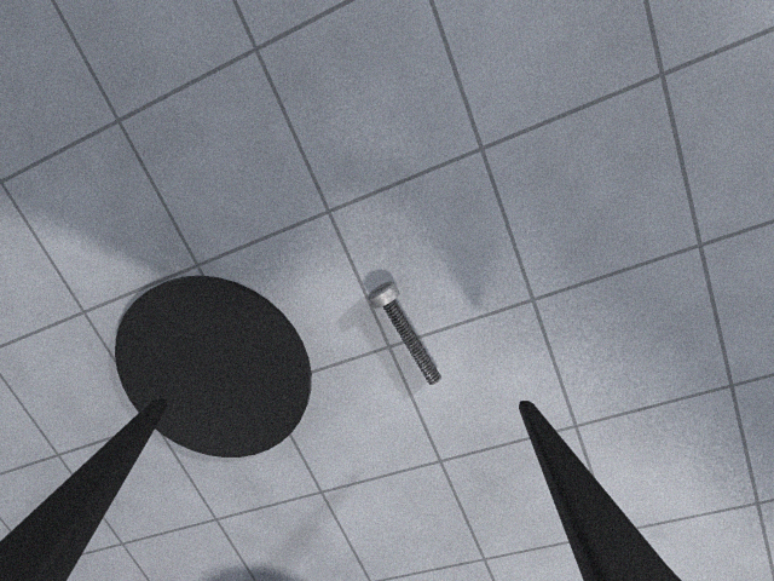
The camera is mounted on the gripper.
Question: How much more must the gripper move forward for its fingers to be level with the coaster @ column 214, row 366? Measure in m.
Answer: approximately 0.050 m

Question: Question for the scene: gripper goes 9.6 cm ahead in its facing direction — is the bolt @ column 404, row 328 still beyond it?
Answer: no

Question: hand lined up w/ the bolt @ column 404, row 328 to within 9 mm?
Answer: no

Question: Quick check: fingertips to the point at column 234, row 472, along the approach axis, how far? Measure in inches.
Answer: approximately 1.9 in

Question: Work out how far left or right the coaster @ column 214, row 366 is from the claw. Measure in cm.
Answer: left: 5.9 cm

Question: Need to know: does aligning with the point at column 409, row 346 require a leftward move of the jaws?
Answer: no

